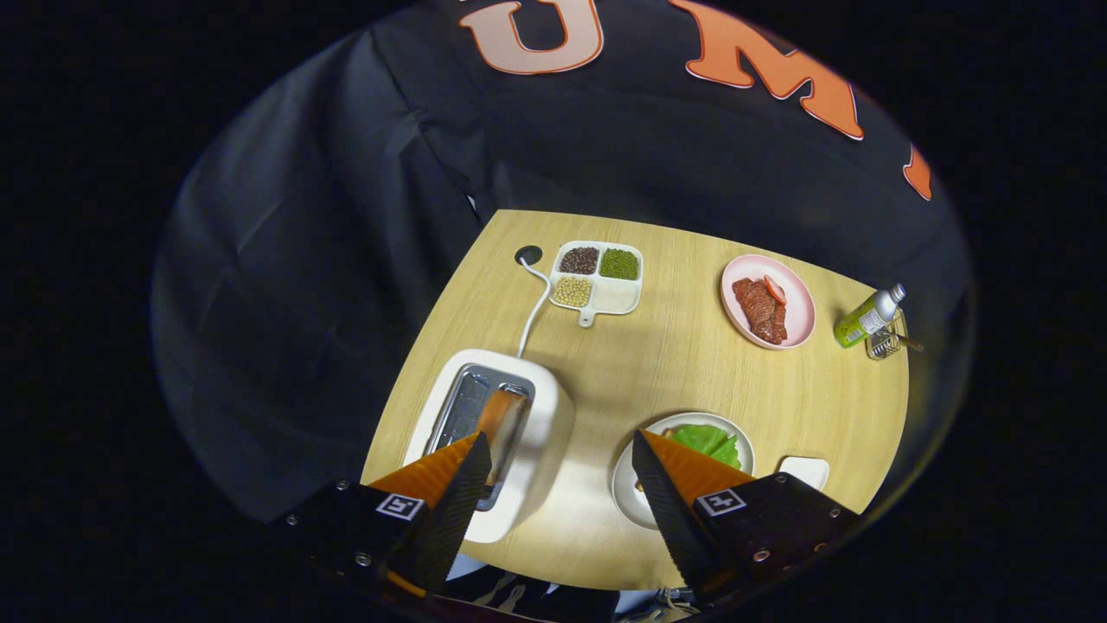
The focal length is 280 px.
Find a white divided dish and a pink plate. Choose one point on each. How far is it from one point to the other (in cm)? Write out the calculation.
White divided dish: at (616, 298), depth ≈ 47.0 cm
Pink plate: at (800, 311), depth ≈ 40.9 cm
Gap in the image plane ≈ 37.4 cm
Depth gap = 47.0 - 40.9 = 6.1 cm
Straight-line distance = √(gap in the image plane² + depth gap²) = √(37.4² + 6.1²) = 37.9 cm
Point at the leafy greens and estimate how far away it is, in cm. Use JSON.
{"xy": [713, 443], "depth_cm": 31.4}
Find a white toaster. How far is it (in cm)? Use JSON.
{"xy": [545, 433], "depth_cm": 22.8}
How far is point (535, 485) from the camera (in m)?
0.221
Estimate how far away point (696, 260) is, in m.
0.520
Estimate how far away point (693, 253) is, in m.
0.531
